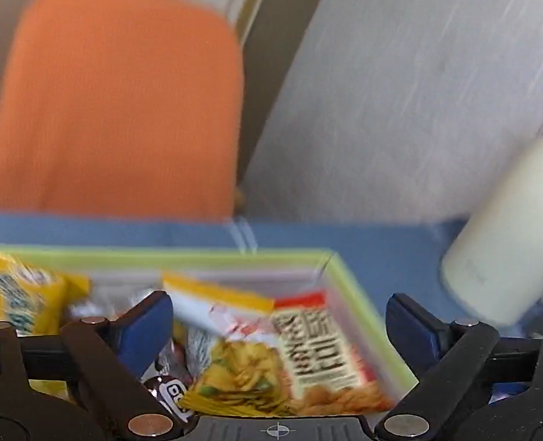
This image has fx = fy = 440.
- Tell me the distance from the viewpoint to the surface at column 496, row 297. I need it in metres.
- 0.436 m or so.
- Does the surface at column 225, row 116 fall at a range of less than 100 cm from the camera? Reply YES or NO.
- YES
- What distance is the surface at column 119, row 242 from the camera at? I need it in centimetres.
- It's roughly 34.7 cm from the lens.
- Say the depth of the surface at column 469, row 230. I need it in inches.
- The surface at column 469, row 230 sits about 18.6 in away.
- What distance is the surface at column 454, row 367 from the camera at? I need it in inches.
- 3.1 in or so.
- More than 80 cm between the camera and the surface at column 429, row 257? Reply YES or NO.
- NO
